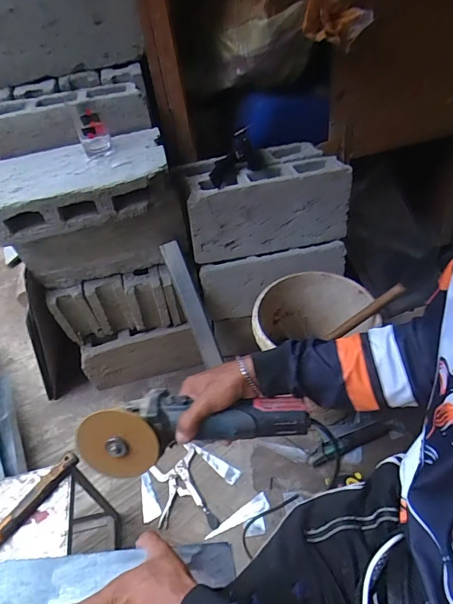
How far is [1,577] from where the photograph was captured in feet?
1.437

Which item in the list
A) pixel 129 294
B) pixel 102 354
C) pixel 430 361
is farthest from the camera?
pixel 102 354

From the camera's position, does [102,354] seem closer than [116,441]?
No

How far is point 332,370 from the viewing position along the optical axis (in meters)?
0.484

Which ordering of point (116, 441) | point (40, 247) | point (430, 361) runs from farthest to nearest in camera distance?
point (40, 247), point (116, 441), point (430, 361)

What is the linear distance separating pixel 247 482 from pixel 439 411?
81.8 centimetres

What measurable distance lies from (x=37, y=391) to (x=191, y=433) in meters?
1.004

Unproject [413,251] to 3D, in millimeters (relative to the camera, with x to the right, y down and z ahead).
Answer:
(722, -195, 1549)

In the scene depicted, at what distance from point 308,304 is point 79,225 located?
634 mm

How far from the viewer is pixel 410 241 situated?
152.6cm

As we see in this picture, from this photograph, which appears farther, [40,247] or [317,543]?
[40,247]

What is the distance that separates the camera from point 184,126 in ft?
3.289

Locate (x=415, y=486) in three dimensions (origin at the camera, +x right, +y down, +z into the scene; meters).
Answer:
(0.151, 0.148, 0.320)

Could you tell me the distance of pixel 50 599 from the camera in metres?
0.437

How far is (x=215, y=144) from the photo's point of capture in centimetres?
149.4

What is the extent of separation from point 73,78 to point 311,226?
0.694 metres

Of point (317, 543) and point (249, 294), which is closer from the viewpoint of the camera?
point (317, 543)

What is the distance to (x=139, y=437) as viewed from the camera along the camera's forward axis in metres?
0.499

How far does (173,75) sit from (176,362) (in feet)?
2.640

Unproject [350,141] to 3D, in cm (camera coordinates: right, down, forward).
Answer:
(35.9, -46.4, 115.7)

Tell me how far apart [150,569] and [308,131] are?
1070 mm

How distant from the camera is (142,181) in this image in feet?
2.714

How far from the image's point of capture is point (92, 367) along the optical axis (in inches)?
46.87
